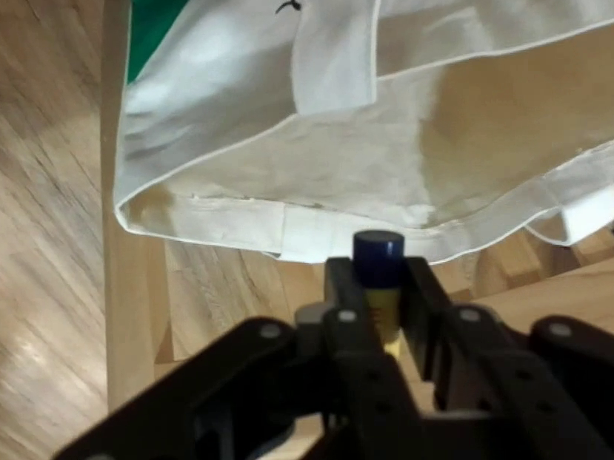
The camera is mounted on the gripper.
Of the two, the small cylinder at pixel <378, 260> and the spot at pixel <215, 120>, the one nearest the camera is the small cylinder at pixel <378, 260>.
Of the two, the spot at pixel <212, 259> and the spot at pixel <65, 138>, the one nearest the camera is the spot at pixel <65, 138>.
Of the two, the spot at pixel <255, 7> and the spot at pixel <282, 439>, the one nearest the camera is the spot at pixel <282, 439>.
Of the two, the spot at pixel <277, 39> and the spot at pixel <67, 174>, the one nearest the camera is the spot at pixel <277, 39>.
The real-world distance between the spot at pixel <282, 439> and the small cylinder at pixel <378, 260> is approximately 0.061 metres.
